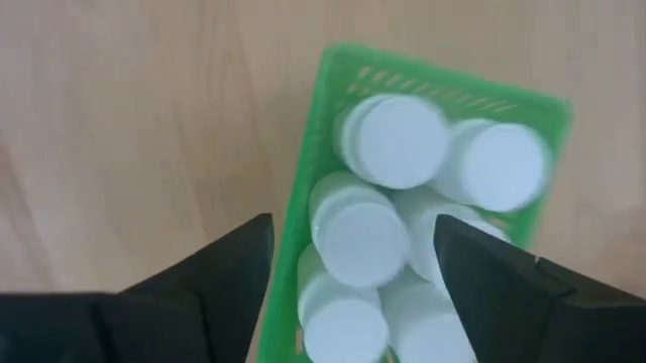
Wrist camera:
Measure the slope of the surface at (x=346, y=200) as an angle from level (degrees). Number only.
72

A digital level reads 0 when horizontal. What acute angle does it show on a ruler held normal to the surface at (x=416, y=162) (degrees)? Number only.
87

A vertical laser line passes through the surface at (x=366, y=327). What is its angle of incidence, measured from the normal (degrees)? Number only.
4

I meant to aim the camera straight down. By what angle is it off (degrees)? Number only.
11

